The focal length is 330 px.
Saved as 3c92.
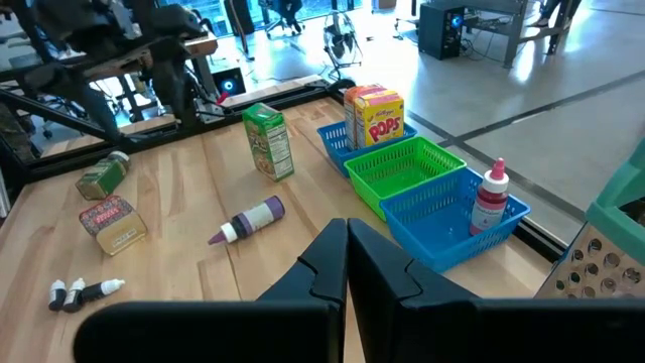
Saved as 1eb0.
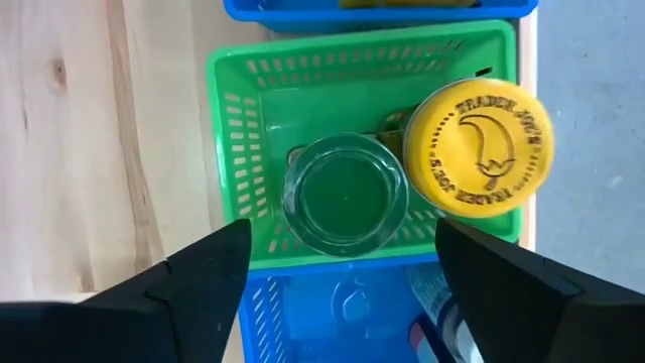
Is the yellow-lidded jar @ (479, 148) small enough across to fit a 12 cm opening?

yes

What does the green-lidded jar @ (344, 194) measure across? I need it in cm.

4.4 cm

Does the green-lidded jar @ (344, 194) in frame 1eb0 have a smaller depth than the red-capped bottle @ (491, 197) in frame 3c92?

yes

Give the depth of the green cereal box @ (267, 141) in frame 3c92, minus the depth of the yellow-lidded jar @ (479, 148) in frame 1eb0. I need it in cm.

43.1 cm

